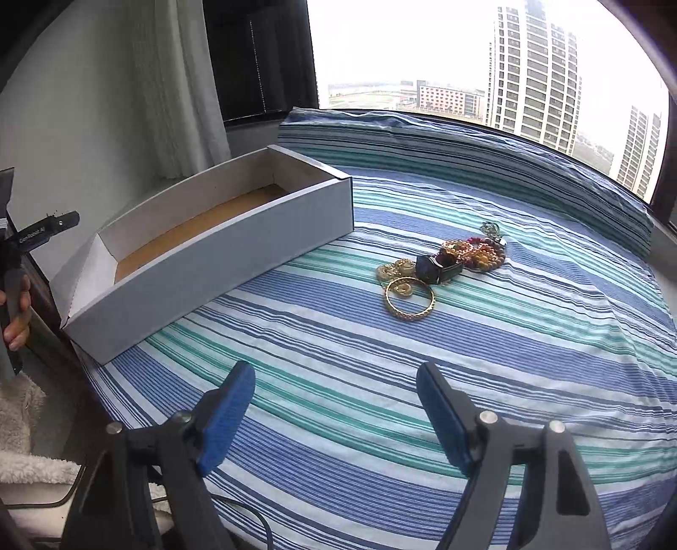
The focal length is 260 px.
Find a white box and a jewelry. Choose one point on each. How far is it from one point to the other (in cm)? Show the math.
White box: pixel (252, 213), depth ≈ 31.3 cm
Jewelry: pixel (398, 281), depth ≈ 34.6 cm
Offset across the image ≈ 21.1 cm
Depth offset = 34.6 - 31.3 = 3.3 cm
Distance = √(offset across the image² + depth offset²) = √(21.1² + 3.3²) = 21.4 cm
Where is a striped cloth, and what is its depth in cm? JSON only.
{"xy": [344, 459], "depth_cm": 20.3}
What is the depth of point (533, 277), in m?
0.33
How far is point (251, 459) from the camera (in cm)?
20.4
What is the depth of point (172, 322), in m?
0.33
